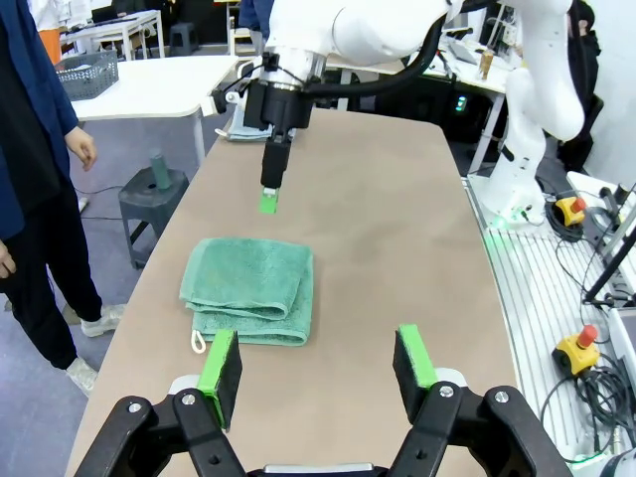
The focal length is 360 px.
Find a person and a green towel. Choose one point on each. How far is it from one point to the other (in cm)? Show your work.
Person: at (35, 169), depth ≈ 65.0 cm
Green towel: at (250, 303), depth ≈ 49.8 cm
Difference in the image plane ≈ 62.2 cm
Depth difference = 65.0 − 49.8 = 15.2 cm
Straight-line distance = √(difference in the image plane² + depth difference²) = √(62.2² + 15.2²) = 64.0 cm
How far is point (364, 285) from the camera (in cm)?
56.4
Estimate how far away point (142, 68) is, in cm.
128.8
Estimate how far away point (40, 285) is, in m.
0.799
